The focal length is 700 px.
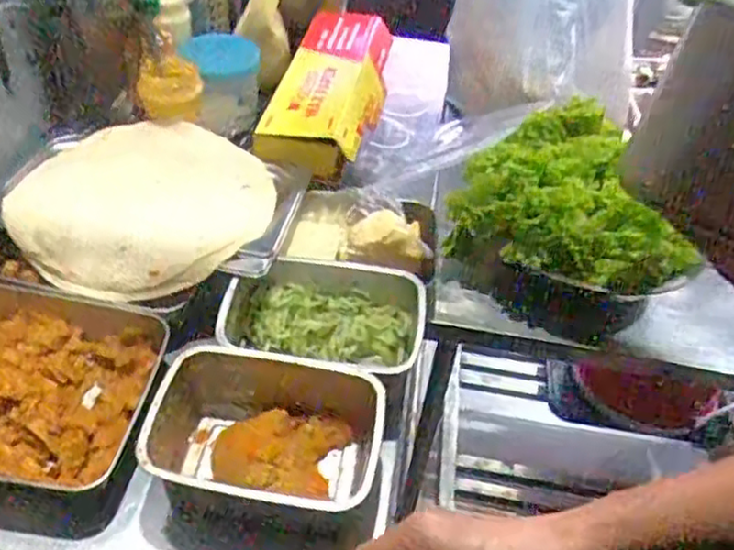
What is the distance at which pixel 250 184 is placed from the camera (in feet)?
2.608

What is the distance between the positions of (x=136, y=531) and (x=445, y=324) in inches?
14.81

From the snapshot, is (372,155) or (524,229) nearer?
(524,229)

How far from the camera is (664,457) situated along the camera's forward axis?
5.722 ft

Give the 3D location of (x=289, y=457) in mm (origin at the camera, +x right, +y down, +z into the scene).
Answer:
(-65, 153, 586)

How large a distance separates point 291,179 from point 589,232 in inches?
13.35

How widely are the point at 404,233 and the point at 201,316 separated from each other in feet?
0.763

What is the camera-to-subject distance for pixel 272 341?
0.703m

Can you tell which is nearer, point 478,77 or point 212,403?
point 212,403

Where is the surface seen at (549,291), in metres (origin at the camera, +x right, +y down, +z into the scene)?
(0.191, 0.017, 0.753)

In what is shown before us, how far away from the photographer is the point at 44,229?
705 mm

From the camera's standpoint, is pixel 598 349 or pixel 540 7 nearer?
pixel 598 349

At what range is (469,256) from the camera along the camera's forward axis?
76.6 cm

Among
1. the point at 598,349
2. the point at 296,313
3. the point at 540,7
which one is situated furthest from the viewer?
the point at 540,7

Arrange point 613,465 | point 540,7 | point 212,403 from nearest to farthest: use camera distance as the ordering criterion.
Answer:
point 212,403 → point 540,7 → point 613,465

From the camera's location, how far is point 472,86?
1.042 metres

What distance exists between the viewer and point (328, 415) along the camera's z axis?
628 mm

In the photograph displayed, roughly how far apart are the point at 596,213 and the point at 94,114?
1.954ft

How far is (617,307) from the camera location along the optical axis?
2.484ft

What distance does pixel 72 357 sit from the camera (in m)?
0.666

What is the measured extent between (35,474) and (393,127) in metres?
0.640

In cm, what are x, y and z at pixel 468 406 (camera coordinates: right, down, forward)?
(24.0, 31.3, 169.0)

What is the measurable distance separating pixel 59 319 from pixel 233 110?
442 millimetres
